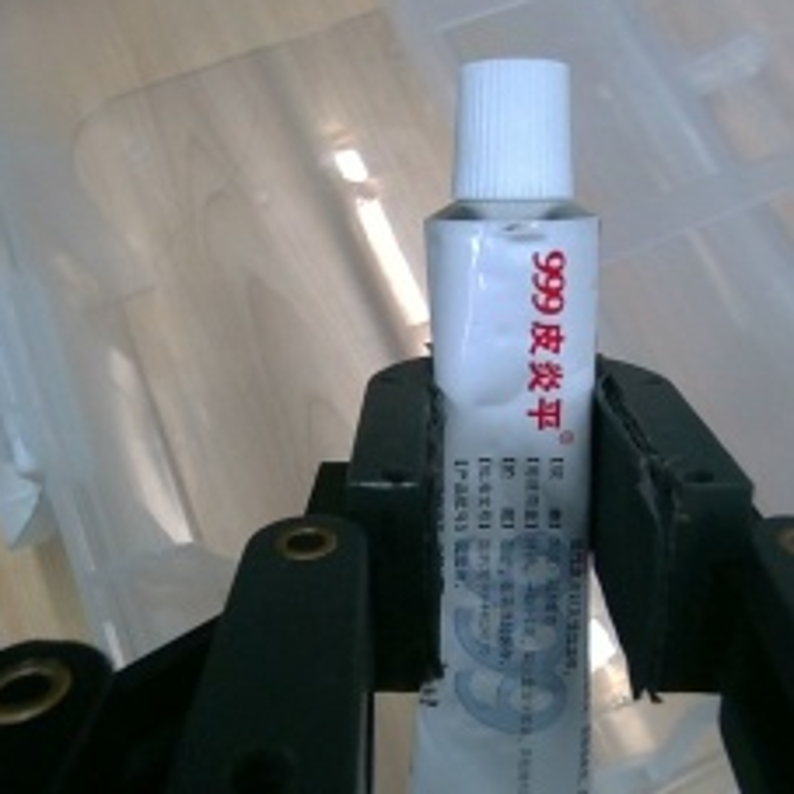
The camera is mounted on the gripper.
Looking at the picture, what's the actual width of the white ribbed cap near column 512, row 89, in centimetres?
1.4 cm.

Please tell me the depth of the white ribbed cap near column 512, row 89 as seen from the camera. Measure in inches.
3.6 in.

